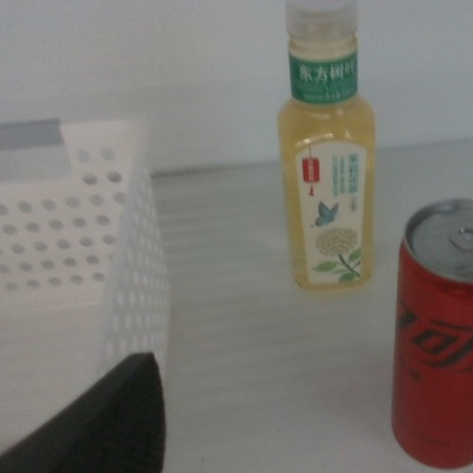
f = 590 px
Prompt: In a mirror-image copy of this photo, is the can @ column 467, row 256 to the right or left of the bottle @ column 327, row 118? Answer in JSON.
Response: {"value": "left"}

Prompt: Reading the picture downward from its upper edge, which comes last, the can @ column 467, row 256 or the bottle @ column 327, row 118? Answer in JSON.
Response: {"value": "the can"}

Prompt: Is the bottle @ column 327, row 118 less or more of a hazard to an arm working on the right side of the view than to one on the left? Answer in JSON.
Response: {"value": "more"}

